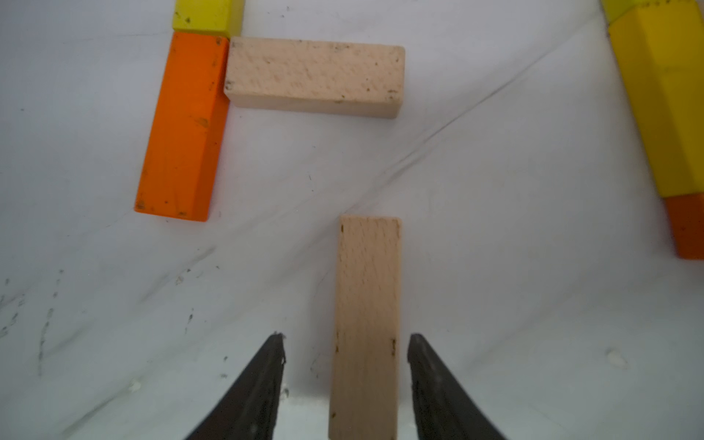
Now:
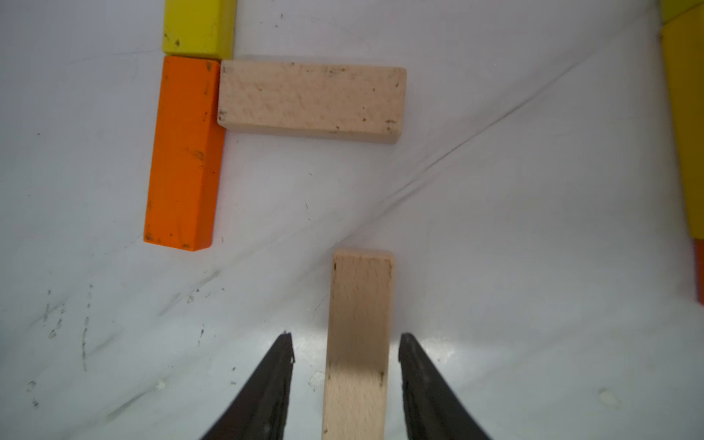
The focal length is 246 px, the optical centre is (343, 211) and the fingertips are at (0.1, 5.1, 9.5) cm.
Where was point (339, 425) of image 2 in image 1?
[348, 406]
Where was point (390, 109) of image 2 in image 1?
[392, 80]
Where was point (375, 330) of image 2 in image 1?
[385, 293]
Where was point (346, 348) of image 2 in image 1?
[355, 315]
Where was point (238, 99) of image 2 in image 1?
[246, 70]
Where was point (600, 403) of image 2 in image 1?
[607, 364]
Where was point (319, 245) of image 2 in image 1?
[323, 216]
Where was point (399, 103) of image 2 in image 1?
[399, 76]
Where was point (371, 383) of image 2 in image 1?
[382, 353]
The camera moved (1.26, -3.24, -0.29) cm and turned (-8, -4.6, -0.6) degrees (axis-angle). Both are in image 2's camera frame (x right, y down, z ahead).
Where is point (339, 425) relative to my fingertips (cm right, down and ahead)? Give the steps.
Match in image 1: (348, 406)
Lens distortion: small
With the camera's turn undone = (348, 406) rotated by (8, 4.6, 0.6) degrees = (365, 356)
Parallax in y = 356 − 425 = -69 px
Pixels from centre = 356 − 211 = 145 px
Depth = (focal length × move down − pixels from centre × move ahead) / parallax = (246 × (-3.24) − 145 × (-0.29)) / (-69) = (-797.04 − (-42.05)) / (-69) = -754.99 / (-69) = 10.9 cm
Right of the camera ≈ -0.2 cm
Down from the camera ≈ 8.9 cm
From the fingertips = (right, down, depth) − fingertips = (-0.2, 8.9, 10.9) − (0.1, 5.1, 9.5) = (-0.3, 3.8, 1.4) cm
Between the fingers? no
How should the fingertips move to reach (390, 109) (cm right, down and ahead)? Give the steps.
Match in image 1: (392, 80)
Lens distortion: small
With the camera's turn undone = (392, 80) rotated by (8, 4.6, 0.6) degrees = (420, 29)
Parallax in y = 29 − 109 = -80 px
Pixels from centre = 29 − 211 = -182 px
Depth = (focal length × move down − pixels from centre × move ahead) / parallax = (246 × (-3.24) − (-182) × (-0.29)) / (-80) = (-797.04 − 52.78) / (-80) = -849.82 / (-80) = 10.6 cm
Right of the camera ≈ 2.0 cm
Down from the camera ≈ -4.1 cm
From the fingertips = (right, down, depth) − fingertips = (2.0, -4.1, 10.6) − (0.1, 5.1, 9.5) = (1.9, -9.2, 1.1) cm
Between the fingers? no
